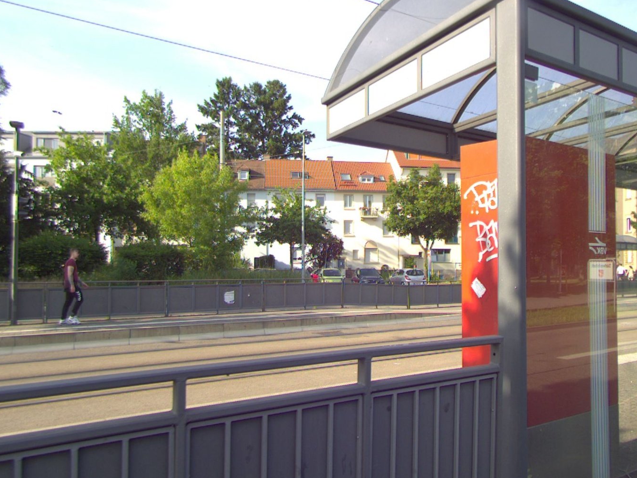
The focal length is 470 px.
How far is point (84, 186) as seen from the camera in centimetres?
2802

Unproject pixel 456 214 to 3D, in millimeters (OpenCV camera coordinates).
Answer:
(840, -142, 2838)

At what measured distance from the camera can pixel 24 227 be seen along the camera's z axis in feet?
80.8

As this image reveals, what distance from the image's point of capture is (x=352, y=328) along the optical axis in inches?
465

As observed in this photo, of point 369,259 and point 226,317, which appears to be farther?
point 369,259

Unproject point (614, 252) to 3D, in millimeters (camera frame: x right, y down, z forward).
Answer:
(1806, 78, 2812)

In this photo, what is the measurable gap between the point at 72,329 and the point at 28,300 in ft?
9.74

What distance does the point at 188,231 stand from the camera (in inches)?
972

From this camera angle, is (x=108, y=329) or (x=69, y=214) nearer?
(x=108, y=329)

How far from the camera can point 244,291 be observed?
13975 mm

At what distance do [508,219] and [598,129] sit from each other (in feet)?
3.27

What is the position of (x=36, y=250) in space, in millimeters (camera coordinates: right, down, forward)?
(-12643, 488, 21263)

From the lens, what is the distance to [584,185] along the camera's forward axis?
103 inches

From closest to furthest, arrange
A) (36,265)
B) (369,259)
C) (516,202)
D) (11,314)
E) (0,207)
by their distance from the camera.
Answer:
(516,202)
(11,314)
(36,265)
(0,207)
(369,259)

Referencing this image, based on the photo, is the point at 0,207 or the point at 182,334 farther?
the point at 0,207

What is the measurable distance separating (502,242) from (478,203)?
48 centimetres

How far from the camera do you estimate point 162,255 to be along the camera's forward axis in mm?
23215

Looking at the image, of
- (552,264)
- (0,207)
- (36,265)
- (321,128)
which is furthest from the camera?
(0,207)

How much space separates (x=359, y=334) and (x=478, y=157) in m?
8.15

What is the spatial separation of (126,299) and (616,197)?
11.9 metres

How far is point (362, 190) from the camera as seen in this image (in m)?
54.7

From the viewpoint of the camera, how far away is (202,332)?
410 inches

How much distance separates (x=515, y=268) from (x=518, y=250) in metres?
0.11
